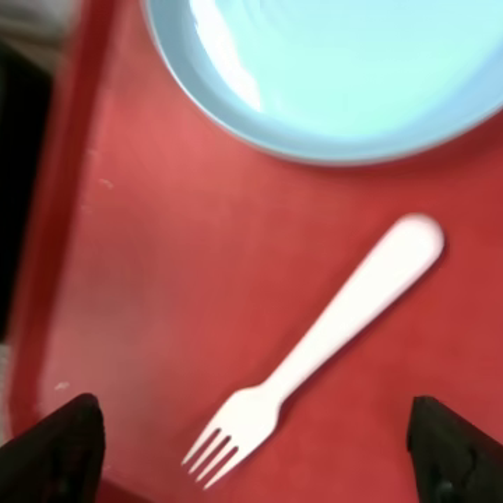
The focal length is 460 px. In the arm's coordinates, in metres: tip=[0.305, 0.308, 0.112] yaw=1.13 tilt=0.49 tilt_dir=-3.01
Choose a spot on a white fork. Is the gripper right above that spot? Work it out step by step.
White fork: pixel (330, 336)
Spot straight below the gripper: (325, 323)
Offset right in the image ~ 0.003 m
Offset up in the image ~ -0.005 m
Image right, in the arm's axes = (cos(yaw), sin(yaw)) = (cos(1.13), sin(1.13)) = (0.427, 0.904)
Image up, in the arm's axes = (-sin(yaw), cos(yaw)) = (-0.904, 0.427)
Move = offset right * image right + offset up * image up = 0.003 * (0.427, 0.904) + (-0.005) * (-0.904, 0.427) = (0.006, 0.001) m
New position = tip + move = (0.305, 0.308) + (0.006, 0.001) = (0.311, 0.309) m
Length of the move = sqrt(0.006**2 + 0.001**2) = 0.006 m
Lined up (within 0.02 m)? 0.006 < 0.02, so yes
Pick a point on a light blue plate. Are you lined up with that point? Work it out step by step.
Light blue plate: pixel (373, 70)
Spot straight below the gripper: (325, 323)
Offset right in the image ~ 0.020 m
Offset up in the image ~ 0.111 m
Image right, in the arm's axes = (cos(yaw), sin(yaw)) = (cos(1.13), sin(1.13)) = (0.427, 0.904)
Image up, in the arm's axes = (-sin(yaw), cos(yaw)) = (-0.904, 0.427)
Move = offset right * image right + offset up * image up = 0.020 * (0.427, 0.904) + 0.111 * (-0.904, 0.427) = (-0.092, 0.065) m
New position = tip + move = (0.305, 0.308) + (-0.092, 0.065) = (0.213, 0.373) m
Length of the move = sqrt((-0.092)**2 + 0.065**2) = 0.113 m
Lined up (within 0.02 m)? 0.113 >= 0.02, so no
